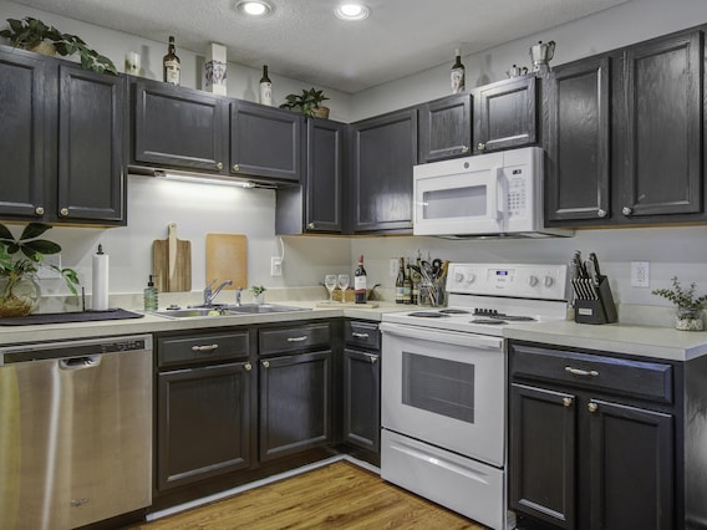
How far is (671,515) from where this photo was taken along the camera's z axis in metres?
1.89

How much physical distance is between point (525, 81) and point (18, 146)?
2.39 metres

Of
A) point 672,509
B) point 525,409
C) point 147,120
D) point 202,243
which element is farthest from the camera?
point 202,243

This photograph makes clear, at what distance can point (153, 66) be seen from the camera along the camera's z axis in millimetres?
3100

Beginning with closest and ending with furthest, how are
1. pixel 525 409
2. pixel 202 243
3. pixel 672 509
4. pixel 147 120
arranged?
pixel 672 509
pixel 525 409
pixel 147 120
pixel 202 243

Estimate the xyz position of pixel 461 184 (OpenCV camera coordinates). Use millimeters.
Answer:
(578, -431, 2895)

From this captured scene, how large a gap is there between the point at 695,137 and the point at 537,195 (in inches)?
26.7

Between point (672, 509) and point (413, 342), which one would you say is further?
point (413, 342)

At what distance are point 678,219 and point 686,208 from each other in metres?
0.06

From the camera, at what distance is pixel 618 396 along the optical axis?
2.03 meters

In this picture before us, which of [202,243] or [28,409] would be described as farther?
[202,243]

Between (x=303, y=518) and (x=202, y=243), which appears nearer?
(x=303, y=518)

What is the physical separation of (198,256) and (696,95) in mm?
2656

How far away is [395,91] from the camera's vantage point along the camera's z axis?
382 centimetres

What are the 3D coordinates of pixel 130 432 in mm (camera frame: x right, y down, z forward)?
(-998, 748, 2402)

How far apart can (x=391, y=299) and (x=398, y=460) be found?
1199mm

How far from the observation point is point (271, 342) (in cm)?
290

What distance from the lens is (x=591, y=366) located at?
6.87 ft

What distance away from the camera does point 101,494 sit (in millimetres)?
2329

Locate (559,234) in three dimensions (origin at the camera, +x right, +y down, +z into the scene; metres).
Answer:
(1.07, -0.16, 2.80)

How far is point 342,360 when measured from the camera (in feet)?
10.6

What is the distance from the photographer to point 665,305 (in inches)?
97.2

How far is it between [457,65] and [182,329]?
2.13 m
